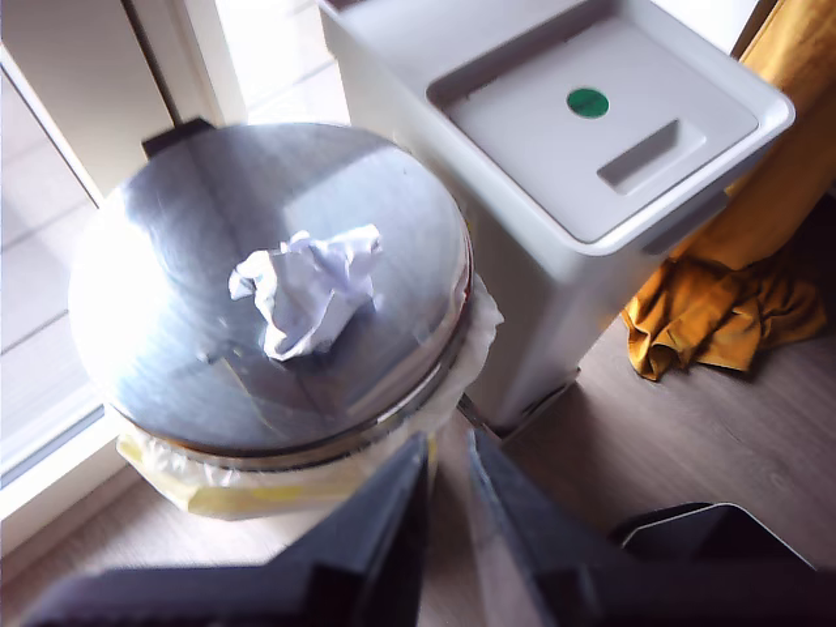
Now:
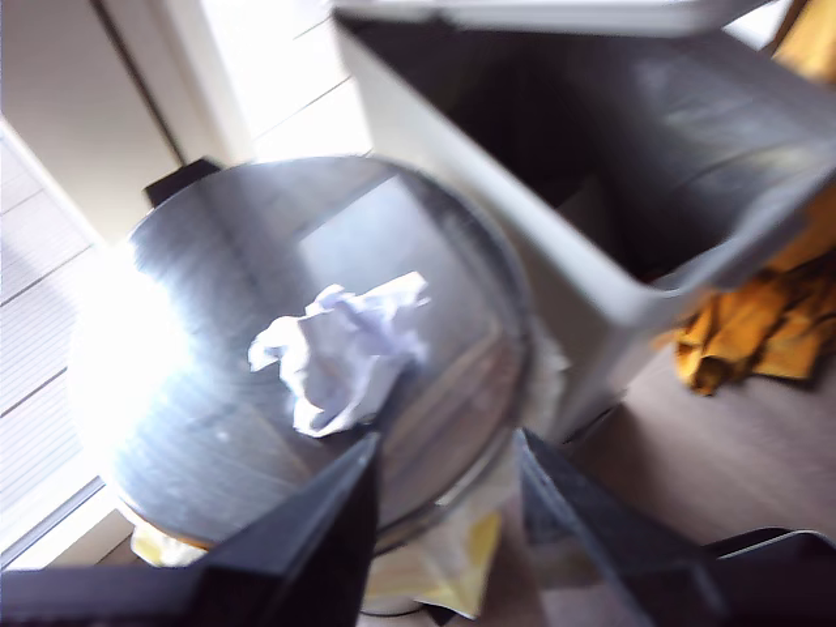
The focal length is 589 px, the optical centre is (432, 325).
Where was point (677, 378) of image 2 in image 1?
[628, 363]
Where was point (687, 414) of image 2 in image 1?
[635, 397]
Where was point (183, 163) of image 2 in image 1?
[176, 124]
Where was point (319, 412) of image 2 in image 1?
[283, 337]
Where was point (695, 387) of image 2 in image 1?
[644, 372]
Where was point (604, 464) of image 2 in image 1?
[554, 437]
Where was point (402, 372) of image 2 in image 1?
[358, 311]
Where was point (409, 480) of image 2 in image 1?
[357, 399]
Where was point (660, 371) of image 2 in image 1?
[613, 356]
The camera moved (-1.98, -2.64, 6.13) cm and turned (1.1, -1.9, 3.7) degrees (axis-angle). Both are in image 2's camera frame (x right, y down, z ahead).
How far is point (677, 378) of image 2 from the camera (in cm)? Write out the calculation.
In image 1: (628, 363)
Lens distortion: small
Without the rotation = (628, 363) rotated by (-1.1, 1.9, -3.7) degrees = (653, 361)
Parallax in x = 653 - 677 = -24 px
Pixels from centre = 653 - 432 = 221 px
Depth = (focal length * move right - pixels from centre * move ahead) / parallax = (589 * (-1.98) - 221 * 6.13) / (-24) = (-1166.22 - 1354.73) / (-24) = -2520.95 / (-24) = 105.0 cm
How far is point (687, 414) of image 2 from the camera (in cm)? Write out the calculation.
In image 1: (635, 397)
Lens distortion: small
Without the rotation = (635, 397) rotated by (-1.1, 1.9, -3.7) degrees = (662, 395)
Parallax in x = 662 - 687 = -25 px
Pixels from centre = 662 - 432 = 230 px
Depth = (focal length * move right - pixels from centre * move ahead) / parallax = (589 * (-1.98) - 230 * 6.13) / (-25) = (-1166.22 - 1409.9) / (-25) = -2576.12 / (-25) = 103.0 cm
